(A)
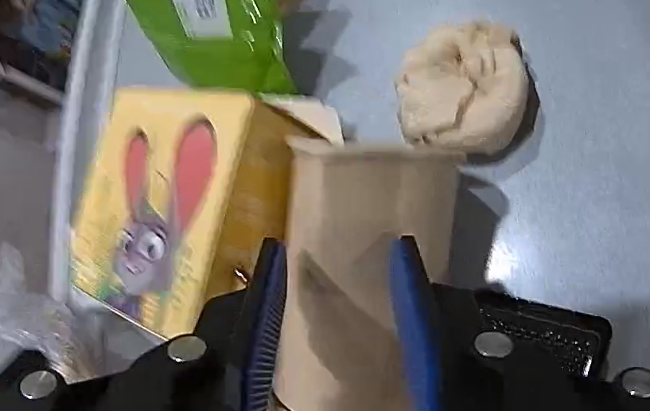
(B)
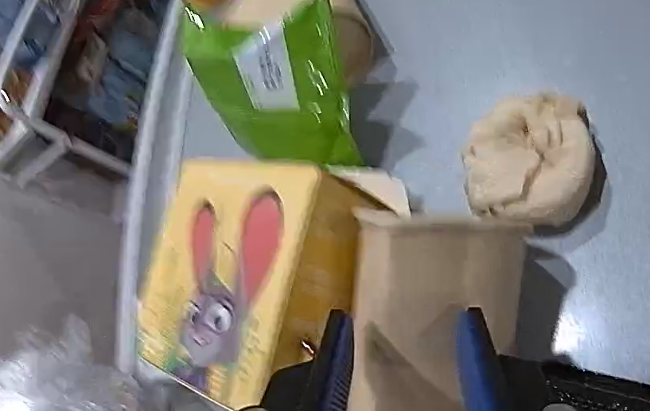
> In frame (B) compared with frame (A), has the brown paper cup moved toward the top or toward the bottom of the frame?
toward the bottom
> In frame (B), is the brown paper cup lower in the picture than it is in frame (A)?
yes
